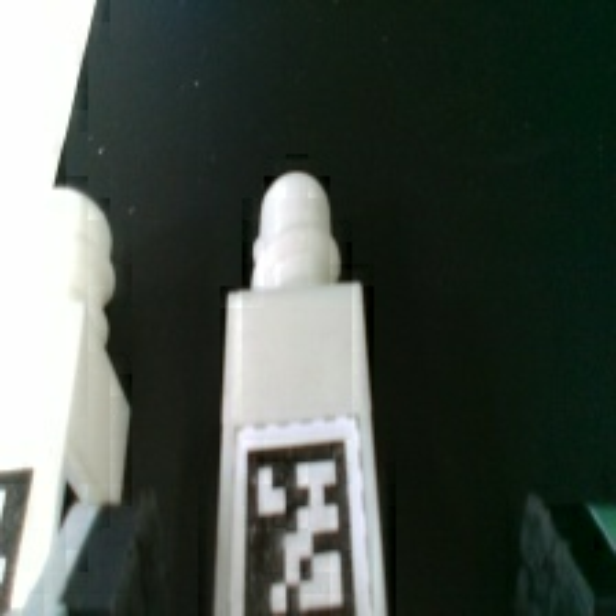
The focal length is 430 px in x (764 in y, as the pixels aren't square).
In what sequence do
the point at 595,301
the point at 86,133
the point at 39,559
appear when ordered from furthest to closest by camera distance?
1. the point at 86,133
2. the point at 595,301
3. the point at 39,559

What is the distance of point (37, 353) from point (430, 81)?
0.450 feet

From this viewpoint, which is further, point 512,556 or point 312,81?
point 312,81

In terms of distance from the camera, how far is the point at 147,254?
0.139 meters

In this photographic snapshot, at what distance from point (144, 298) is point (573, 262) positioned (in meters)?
0.134

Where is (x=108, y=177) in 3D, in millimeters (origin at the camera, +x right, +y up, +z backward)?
(-70, 24, -149)

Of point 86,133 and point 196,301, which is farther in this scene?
point 86,133

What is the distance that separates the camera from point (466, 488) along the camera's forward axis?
114 millimetres

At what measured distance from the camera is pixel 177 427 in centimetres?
11.9

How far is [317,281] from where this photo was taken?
0.358 ft

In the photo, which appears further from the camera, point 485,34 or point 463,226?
point 485,34

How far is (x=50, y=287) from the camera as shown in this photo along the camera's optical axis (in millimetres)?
106

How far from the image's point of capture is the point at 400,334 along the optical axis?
129mm

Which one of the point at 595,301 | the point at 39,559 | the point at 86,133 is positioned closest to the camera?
the point at 39,559

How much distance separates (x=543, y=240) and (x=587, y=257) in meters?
0.013

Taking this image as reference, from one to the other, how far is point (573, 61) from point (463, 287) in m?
0.081

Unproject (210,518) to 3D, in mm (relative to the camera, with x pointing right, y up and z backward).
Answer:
(-26, -31, -111)

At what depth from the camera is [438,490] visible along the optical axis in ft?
0.372

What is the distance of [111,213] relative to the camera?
0.473 feet

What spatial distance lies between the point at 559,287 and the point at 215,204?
110 millimetres

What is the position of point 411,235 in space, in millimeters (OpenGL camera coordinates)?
(32, 12, -141)

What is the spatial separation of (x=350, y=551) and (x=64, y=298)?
7.6cm

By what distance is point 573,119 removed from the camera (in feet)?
0.518
